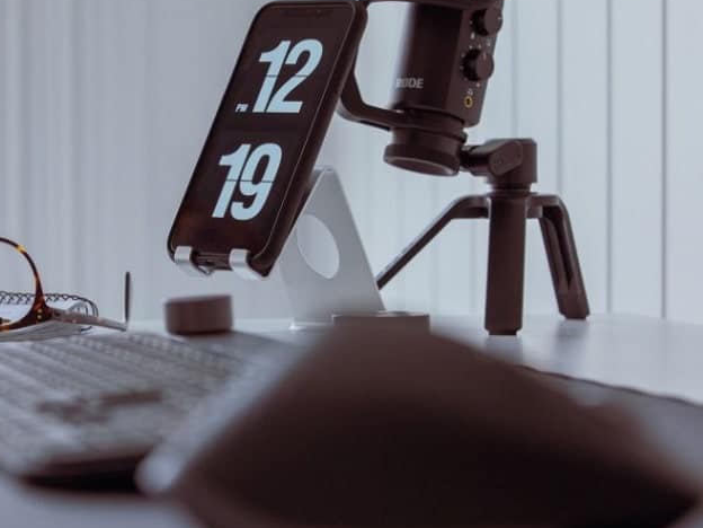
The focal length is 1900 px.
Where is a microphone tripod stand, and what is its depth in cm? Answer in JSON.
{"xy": [508, 232], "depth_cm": 94.0}
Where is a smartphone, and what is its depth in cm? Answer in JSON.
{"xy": [268, 133], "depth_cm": 91.6}
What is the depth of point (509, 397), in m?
0.52
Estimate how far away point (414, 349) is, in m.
0.53
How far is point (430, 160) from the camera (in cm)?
94.1
